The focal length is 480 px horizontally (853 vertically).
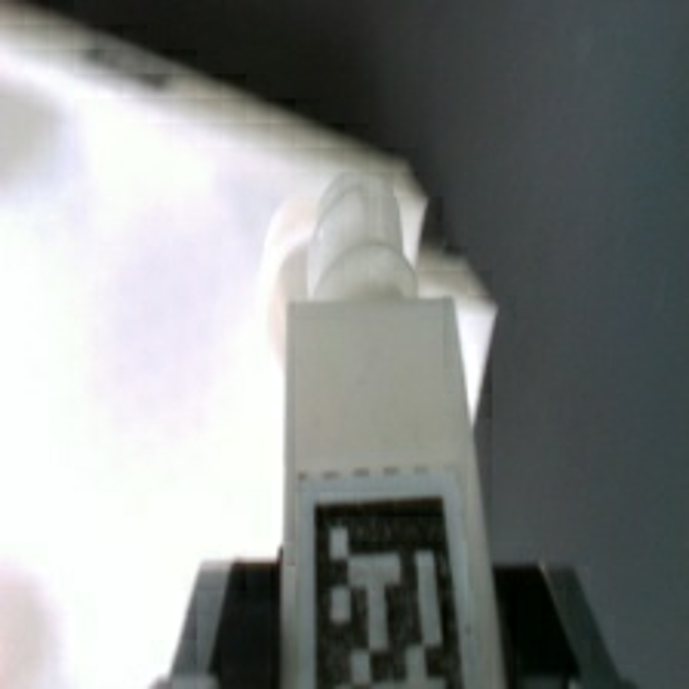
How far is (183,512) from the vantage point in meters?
0.179

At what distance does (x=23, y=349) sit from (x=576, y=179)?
7.46 inches

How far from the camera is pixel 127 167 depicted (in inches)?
6.08

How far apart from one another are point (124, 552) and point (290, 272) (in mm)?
89

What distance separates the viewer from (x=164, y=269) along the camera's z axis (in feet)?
0.532

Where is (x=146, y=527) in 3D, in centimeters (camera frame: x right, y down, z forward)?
(-7.5, 3.9, 18.0)

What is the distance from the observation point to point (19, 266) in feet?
0.518

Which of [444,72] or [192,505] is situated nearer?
[444,72]

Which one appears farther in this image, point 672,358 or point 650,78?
point 672,358

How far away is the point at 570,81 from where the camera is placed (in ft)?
0.525

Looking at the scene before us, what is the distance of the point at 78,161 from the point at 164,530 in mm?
78

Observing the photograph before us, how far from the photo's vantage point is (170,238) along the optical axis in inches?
6.31

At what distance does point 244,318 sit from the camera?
0.552 ft

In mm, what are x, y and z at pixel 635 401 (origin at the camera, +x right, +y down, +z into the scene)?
(110, 13, 187)

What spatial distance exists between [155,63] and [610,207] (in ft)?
0.501

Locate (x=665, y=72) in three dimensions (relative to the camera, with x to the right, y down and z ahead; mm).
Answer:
(107, -51, 164)

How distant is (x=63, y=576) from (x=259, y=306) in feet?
0.313

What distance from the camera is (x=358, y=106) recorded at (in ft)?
0.513

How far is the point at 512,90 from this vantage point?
16.0 cm

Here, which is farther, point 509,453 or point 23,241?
point 509,453

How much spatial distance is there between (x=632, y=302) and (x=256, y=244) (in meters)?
0.136
